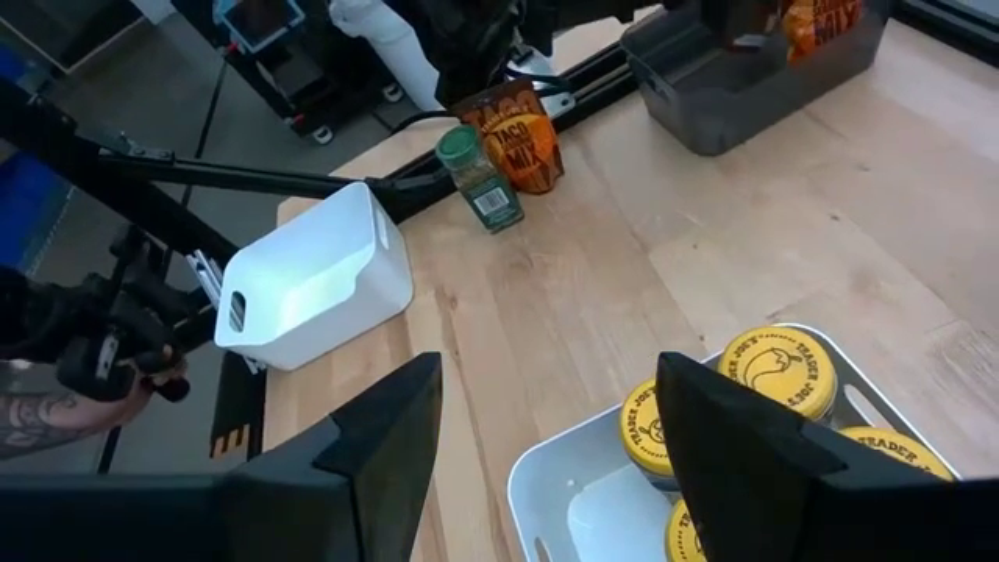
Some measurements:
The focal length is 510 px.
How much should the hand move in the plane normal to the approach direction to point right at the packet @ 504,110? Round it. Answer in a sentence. It's 1 cm left and 4 cm up in the gripper's frame.
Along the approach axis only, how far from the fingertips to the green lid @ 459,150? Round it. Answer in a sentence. Projected onto the approach axis, the distance from the fingertips to the green lid @ 459,150 comes to 37 cm.
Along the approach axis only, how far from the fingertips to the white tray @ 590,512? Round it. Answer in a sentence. Projected onto the approach axis, the distance from the fingertips to the white tray @ 590,512 comes to 17 cm.
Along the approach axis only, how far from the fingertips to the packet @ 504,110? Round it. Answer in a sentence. Projected onto the approach axis, the distance from the fingertips to the packet @ 504,110 comes to 40 cm.
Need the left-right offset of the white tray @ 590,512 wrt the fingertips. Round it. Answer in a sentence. The left/right displacement of the white tray @ 590,512 relative to the tool tip is 5 cm right.
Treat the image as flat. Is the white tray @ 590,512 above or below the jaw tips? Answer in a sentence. The white tray @ 590,512 appears below the jaw tips in the image.
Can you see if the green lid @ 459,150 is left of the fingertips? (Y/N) Y.
